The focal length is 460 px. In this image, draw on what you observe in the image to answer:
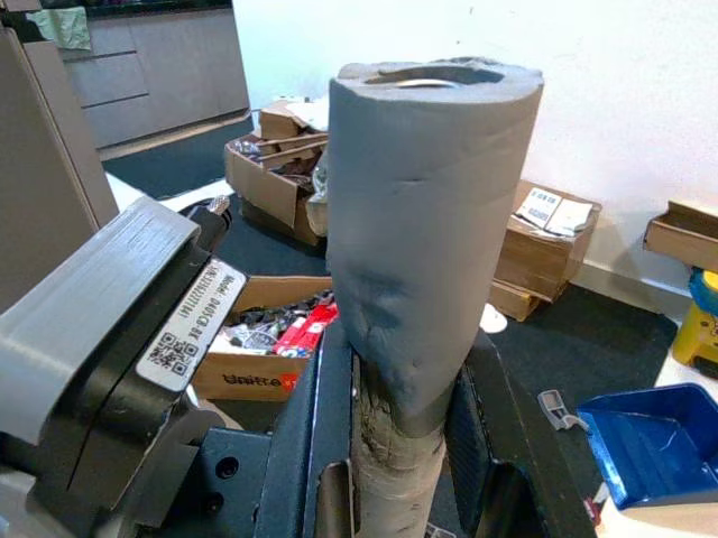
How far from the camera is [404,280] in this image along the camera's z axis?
64 mm

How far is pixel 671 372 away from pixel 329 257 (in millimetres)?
1452

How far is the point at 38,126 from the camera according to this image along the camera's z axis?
2.878 feet

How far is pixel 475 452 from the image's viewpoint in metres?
0.071

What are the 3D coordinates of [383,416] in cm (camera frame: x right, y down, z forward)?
(0.5, 2.7, 8.2)

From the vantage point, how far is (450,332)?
69mm

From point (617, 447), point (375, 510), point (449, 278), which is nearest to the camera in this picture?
point (449, 278)

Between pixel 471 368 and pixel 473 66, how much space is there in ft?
0.156

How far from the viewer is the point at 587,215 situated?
135.9 cm

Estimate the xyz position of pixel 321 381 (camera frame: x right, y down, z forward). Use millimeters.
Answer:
(-6, 18, 72)

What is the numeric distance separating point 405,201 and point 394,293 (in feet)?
0.048

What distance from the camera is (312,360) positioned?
0.079m

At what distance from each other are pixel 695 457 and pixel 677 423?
8.3cm

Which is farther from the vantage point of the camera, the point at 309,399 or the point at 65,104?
the point at 65,104

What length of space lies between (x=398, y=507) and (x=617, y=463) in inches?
44.39

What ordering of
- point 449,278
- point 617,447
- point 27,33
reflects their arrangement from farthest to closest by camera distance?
point 617,447, point 27,33, point 449,278

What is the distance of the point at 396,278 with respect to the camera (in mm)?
64

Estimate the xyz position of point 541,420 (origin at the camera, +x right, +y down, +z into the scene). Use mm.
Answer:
(29, 24, 72)

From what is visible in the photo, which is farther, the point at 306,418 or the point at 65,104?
the point at 65,104

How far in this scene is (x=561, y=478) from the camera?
0.063 metres

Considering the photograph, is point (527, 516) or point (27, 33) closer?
point (527, 516)

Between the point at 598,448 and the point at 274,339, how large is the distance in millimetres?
820

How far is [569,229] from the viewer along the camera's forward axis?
4.389 feet
